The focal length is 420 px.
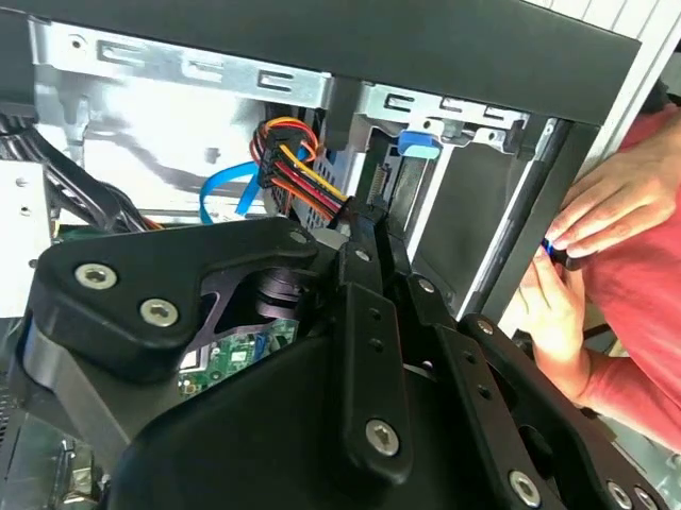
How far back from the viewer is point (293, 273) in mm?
111

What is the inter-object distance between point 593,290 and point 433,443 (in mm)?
739

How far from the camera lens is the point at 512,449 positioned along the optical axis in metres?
0.074

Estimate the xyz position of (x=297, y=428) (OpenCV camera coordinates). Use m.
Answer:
(-0.007, 0.029, 0.070)

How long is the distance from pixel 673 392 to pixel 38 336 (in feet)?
2.462

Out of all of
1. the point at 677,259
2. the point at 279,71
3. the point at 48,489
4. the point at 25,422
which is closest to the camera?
the point at 279,71

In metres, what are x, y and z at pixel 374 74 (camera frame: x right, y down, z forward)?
(0.012, -0.060, 0.143)

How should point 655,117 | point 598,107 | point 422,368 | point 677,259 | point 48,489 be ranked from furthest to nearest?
point 655,117 → point 677,259 → point 48,489 → point 598,107 → point 422,368

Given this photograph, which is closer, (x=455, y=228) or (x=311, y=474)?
(x=311, y=474)

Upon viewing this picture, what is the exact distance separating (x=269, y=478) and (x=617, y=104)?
1.669 ft

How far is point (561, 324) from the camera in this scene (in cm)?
51.4

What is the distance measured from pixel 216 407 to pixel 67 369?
0.084ft

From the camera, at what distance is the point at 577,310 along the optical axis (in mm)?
508

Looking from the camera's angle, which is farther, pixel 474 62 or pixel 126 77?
pixel 474 62

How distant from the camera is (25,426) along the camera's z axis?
0.270 metres

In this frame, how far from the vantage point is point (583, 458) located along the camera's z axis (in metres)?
0.085

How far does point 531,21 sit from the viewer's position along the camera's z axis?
15.2 centimetres

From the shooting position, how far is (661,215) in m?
0.415

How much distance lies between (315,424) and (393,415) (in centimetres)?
1.3

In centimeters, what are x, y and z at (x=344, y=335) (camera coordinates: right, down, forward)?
(0.1, 1.7, 8.4)

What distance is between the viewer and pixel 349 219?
0.148 meters

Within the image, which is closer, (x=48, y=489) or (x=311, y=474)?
(x=311, y=474)

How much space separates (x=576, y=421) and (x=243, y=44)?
0.437 ft
